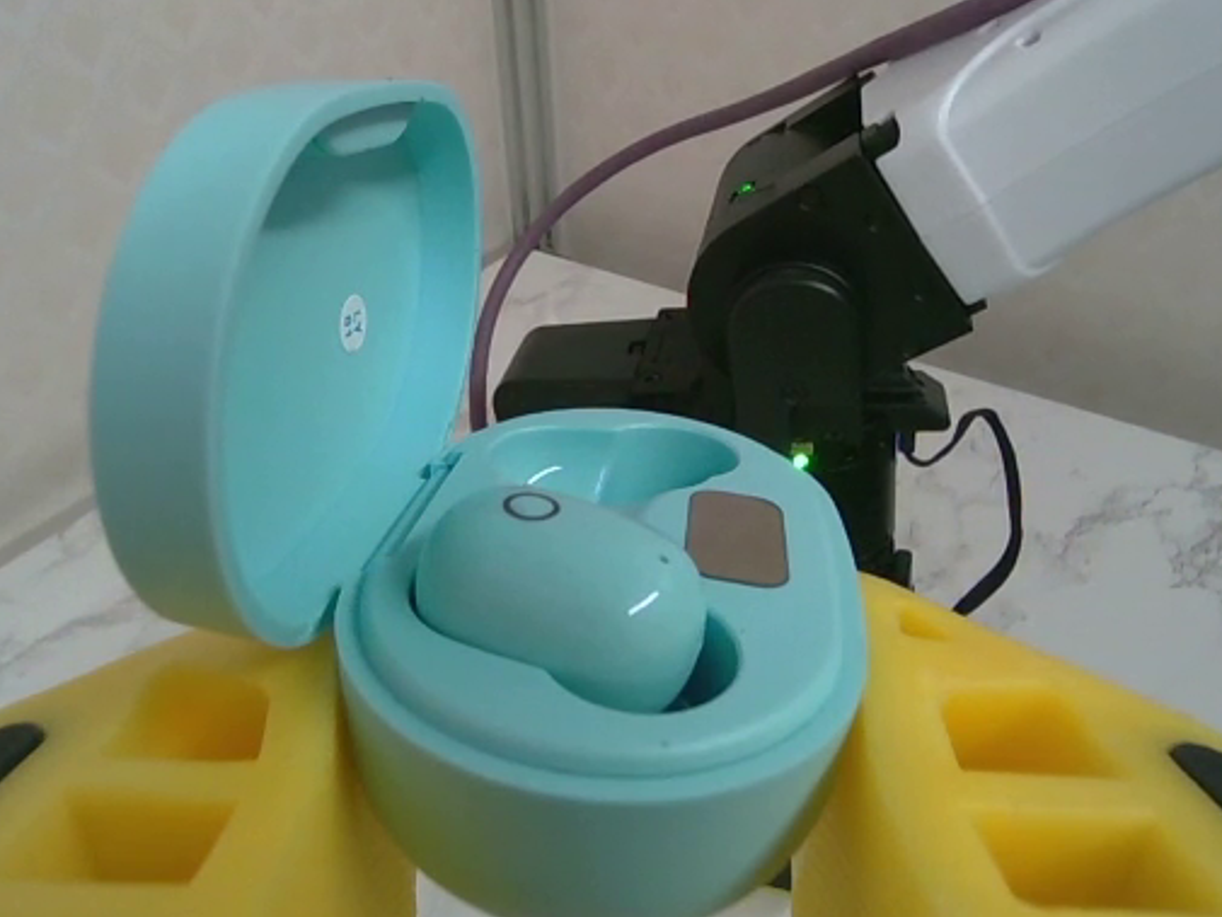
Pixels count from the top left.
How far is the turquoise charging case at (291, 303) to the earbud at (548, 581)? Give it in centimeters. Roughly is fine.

Approx. 3 centimeters.

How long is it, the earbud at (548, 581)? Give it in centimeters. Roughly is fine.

Approx. 2 centimeters.

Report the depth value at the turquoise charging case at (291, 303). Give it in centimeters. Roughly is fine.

Approx. 8 centimeters.

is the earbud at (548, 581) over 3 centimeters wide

Nope.

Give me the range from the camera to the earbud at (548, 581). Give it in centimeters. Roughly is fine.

Approx. 6 centimeters.

